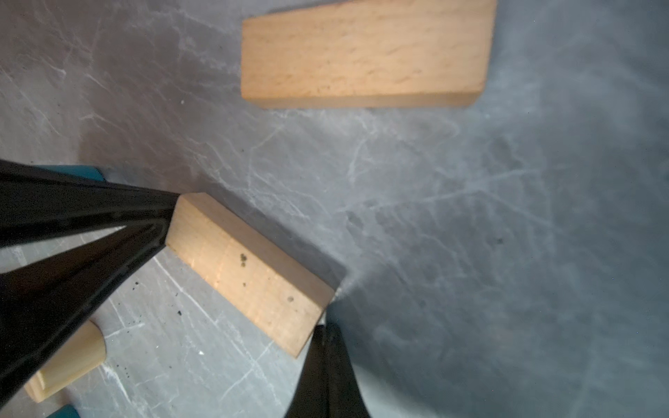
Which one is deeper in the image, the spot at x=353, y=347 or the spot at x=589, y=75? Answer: the spot at x=353, y=347
